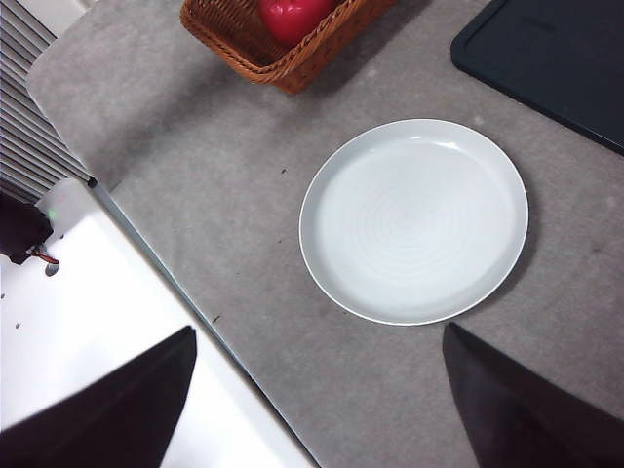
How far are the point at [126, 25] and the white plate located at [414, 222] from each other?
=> Approx. 537 mm.
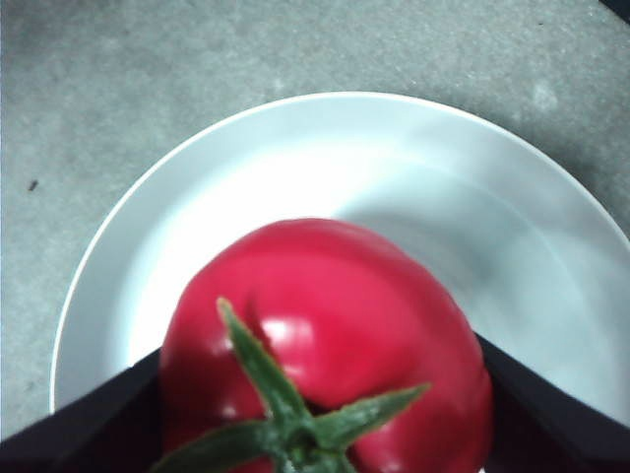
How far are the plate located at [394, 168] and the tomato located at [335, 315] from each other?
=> Approx. 74 mm.
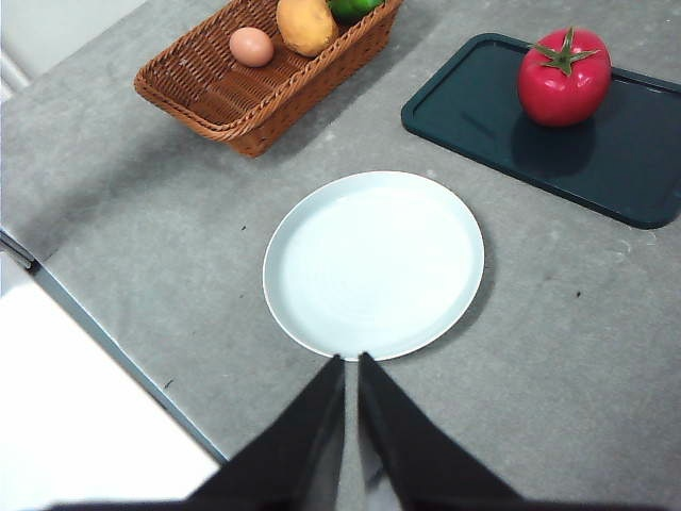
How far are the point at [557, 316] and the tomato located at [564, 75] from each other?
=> Approx. 200 mm.
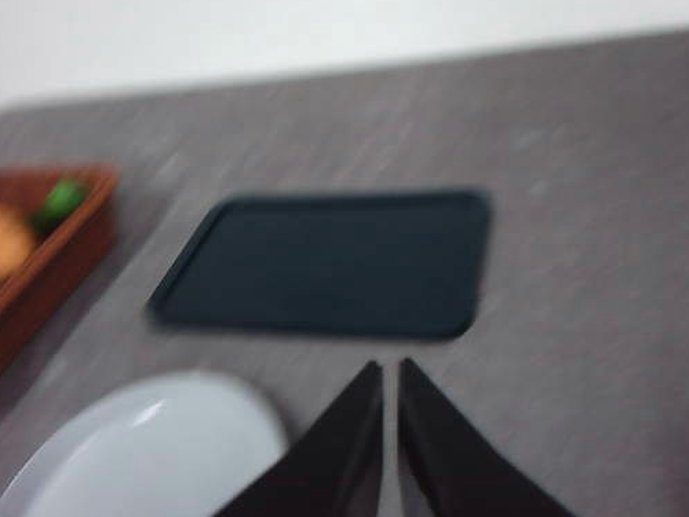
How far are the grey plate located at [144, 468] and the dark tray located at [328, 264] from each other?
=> Approx. 195 mm.
